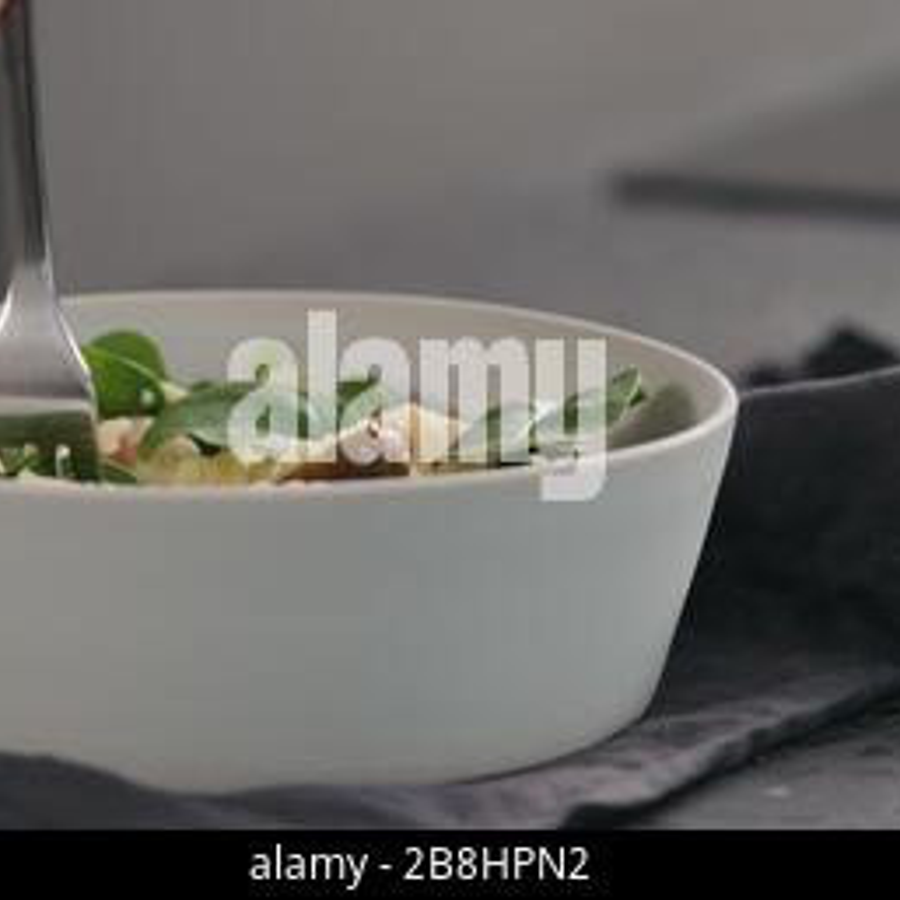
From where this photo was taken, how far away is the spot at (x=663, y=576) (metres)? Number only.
0.747
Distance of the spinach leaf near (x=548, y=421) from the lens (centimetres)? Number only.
77.2
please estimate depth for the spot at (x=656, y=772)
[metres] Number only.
0.731
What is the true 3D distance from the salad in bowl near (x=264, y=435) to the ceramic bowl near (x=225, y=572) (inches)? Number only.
3.1
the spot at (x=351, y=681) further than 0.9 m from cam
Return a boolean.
False
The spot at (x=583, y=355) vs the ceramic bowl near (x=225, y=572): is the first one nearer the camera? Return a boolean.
False
